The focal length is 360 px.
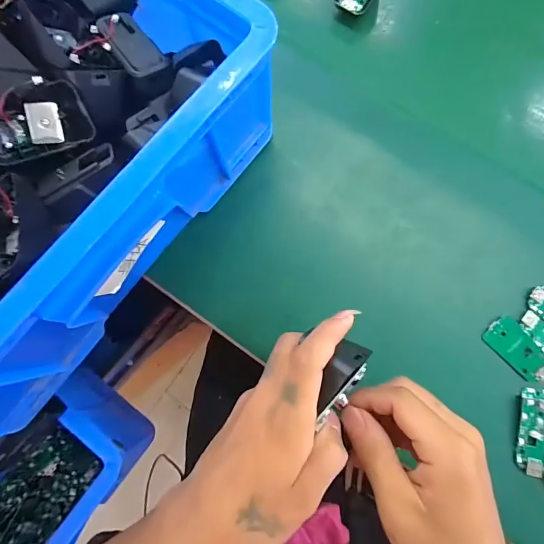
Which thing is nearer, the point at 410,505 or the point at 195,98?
the point at 410,505

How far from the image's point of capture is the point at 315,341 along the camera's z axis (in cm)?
21.4

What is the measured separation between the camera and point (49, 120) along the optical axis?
0.882 ft

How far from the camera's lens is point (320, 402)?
0.216 metres

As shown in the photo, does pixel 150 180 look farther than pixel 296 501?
Yes

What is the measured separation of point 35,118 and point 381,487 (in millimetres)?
338

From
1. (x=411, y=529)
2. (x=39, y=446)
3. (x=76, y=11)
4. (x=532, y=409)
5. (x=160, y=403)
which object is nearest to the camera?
(x=411, y=529)

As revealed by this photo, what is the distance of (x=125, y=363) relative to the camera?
654 millimetres

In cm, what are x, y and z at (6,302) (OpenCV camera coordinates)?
(-15.3, 1.6, 21.9)

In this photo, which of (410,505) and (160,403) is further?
(160,403)

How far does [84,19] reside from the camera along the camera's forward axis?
292 mm

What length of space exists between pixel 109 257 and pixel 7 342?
0.246 ft

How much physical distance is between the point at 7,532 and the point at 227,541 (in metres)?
0.465

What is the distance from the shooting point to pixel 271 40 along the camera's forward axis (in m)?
0.234

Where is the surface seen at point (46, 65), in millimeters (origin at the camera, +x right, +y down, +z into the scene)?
(-169, -157, 270)

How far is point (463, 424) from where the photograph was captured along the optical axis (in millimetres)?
223

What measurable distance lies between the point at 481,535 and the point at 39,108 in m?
0.386

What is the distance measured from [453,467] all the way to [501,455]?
0.188 m

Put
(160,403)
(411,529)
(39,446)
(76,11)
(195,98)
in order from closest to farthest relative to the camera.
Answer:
(411,529) < (195,98) < (76,11) < (39,446) < (160,403)

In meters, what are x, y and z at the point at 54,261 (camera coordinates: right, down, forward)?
(-0.129, -0.007, 0.221)

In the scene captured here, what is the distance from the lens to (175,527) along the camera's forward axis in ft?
0.717

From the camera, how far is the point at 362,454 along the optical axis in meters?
0.231

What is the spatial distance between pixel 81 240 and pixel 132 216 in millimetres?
33
